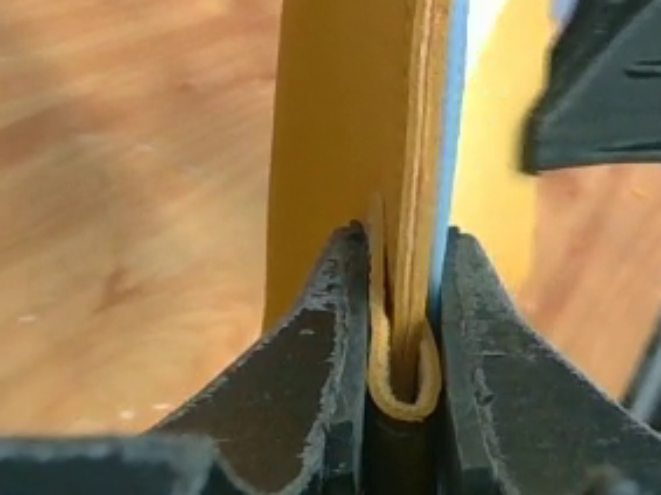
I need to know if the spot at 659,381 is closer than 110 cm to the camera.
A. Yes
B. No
A
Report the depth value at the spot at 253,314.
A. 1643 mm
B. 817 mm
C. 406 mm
C
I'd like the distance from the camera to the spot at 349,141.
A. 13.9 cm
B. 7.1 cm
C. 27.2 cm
A
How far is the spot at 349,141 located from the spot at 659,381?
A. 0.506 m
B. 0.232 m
A
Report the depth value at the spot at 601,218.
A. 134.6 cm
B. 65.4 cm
B
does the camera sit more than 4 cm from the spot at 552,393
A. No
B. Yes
B
